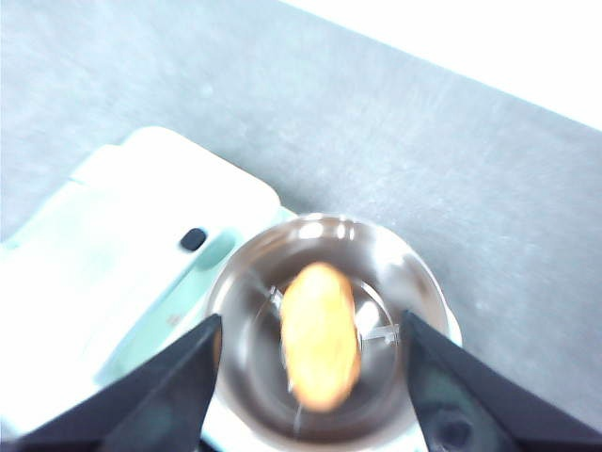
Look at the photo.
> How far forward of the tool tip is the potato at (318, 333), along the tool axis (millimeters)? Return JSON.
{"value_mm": 116}
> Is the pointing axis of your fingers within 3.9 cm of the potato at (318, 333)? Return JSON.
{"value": false}
